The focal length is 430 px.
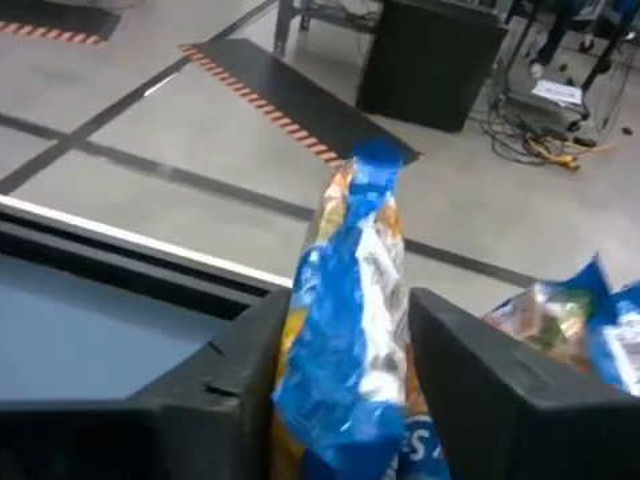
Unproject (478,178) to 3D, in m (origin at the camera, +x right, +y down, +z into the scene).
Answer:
(0.772, -0.303, 2.122)

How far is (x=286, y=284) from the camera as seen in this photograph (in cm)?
24.2

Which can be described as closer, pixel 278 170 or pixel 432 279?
pixel 432 279

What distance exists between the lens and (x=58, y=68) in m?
2.062

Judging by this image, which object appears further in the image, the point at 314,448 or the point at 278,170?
the point at 278,170

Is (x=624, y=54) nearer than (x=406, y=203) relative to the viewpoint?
No

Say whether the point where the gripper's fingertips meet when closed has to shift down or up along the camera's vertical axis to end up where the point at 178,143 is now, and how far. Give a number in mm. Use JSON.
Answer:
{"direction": "up", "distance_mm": 423}

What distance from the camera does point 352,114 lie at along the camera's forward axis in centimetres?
232.4

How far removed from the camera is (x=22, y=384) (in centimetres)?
18.8

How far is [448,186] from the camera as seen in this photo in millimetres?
2010

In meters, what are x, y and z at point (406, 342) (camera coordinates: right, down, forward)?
(0.017, 0.020, 0.087)

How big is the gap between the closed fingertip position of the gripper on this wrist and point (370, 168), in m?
0.046

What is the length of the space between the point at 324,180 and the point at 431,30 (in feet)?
3.038

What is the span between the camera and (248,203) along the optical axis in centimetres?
163.1

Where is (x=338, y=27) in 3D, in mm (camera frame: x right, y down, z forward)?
(138, -1620, 3290)

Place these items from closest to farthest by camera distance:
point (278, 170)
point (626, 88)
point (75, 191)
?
point (75, 191) < point (278, 170) < point (626, 88)

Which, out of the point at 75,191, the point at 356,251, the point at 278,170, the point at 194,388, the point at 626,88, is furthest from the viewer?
the point at 626,88

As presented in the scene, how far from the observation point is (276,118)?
6.980ft

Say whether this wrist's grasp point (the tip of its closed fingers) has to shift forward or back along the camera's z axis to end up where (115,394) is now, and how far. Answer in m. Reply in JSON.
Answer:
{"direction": "forward", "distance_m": 0.085}

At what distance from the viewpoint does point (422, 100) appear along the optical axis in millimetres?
2293

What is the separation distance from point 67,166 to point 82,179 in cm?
9.9

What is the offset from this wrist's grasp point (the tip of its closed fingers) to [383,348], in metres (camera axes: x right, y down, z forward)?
(0.001, 0.002, -0.031)

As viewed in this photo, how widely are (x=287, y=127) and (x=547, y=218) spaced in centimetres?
128.1

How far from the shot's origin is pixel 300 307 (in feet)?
0.296

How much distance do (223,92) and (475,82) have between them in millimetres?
1284

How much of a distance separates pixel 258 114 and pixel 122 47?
3.054 feet

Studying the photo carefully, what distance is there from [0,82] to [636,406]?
7.991 feet
